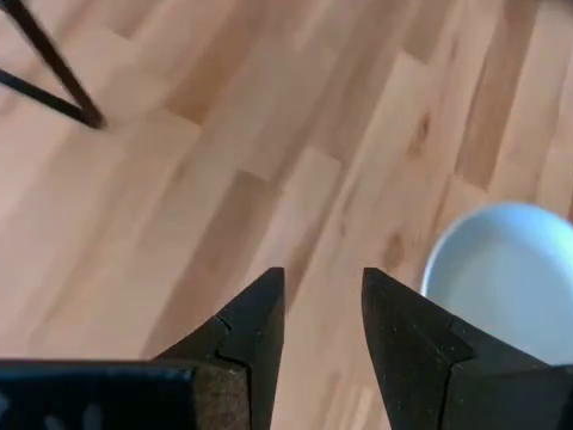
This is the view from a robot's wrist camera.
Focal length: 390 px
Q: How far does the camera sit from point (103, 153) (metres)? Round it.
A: 0.31 metres
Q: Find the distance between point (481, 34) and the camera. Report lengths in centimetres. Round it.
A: 43 centimetres
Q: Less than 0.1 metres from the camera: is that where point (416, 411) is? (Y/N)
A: Y
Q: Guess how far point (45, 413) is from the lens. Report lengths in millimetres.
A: 36 millimetres
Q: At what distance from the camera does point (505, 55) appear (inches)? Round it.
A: 17 inches
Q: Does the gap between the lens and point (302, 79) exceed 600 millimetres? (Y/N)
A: N
